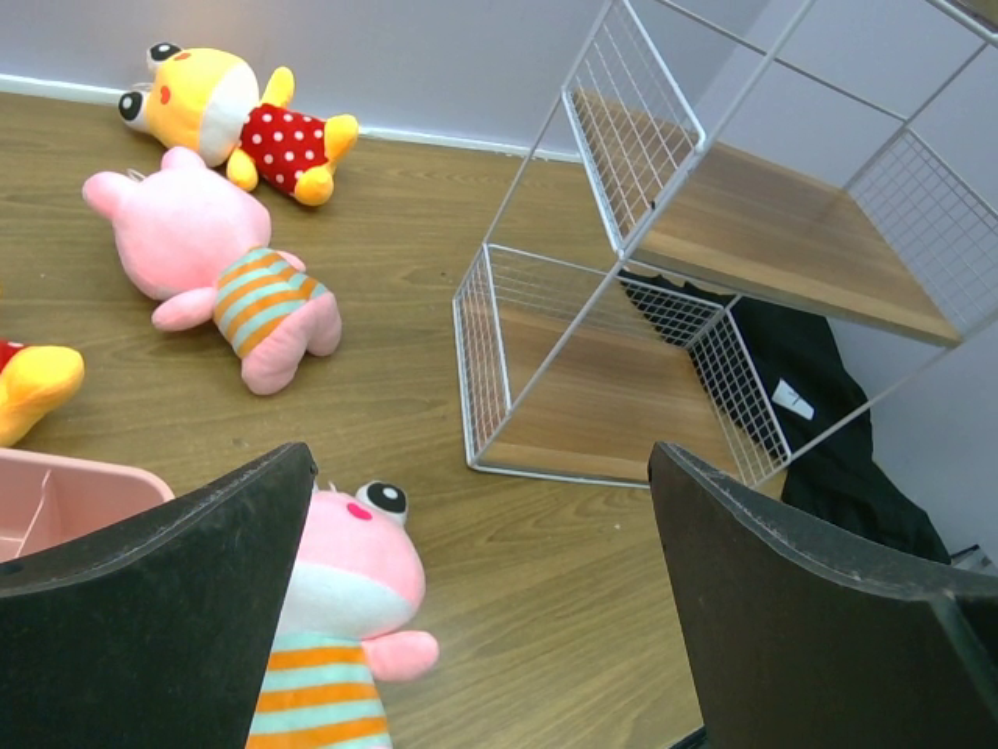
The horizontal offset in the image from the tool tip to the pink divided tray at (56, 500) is twenty-three centimetres left.
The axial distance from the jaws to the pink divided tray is eight centimetres.
